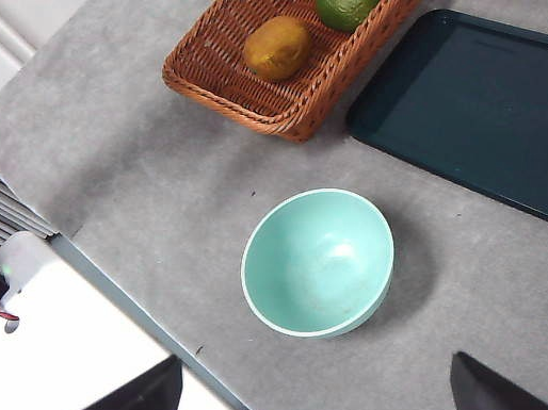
[request] how far forward must the claw go to be level with the dark tray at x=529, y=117
a. 31.5 centimetres
b. 11.5 centimetres
c. 52.0 centimetres
d. 19.0 centimetres
[reply] a
[request] Is the dark tray rightward of where the gripper currently is?
a. No
b. Yes
[reply] b
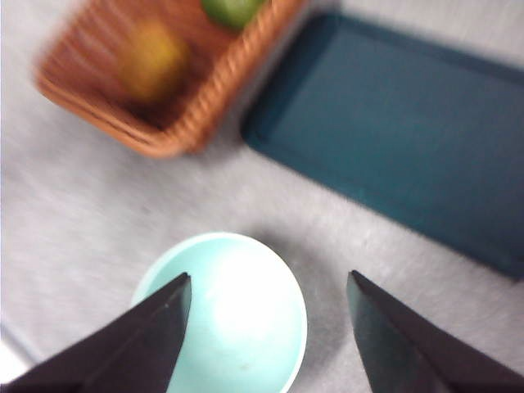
[request] how far forward must the claw go to be level with the teal bowl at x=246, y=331
a. 18.8 centimetres
b. 12.4 centimetres
[reply] b
[request] Is the teal bowl rightward of where the gripper currently is?
a. Yes
b. No
[reply] b
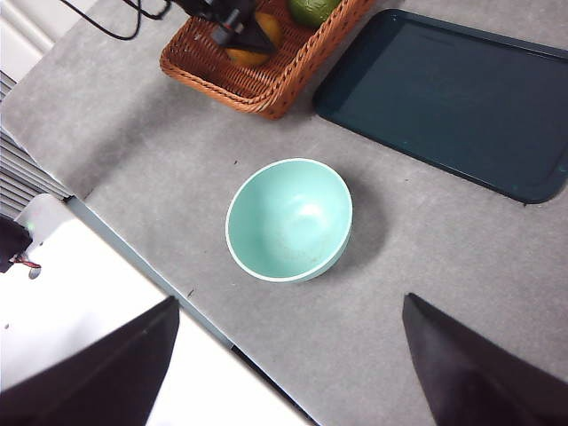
[request] how far forward must the claw go to be level with the green fruit
a. 41.6 centimetres
b. 63.8 centimetres
[reply] a
[request] Is the dark tray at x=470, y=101 rightward of where the gripper currently is?
a. No
b. Yes
[reply] b
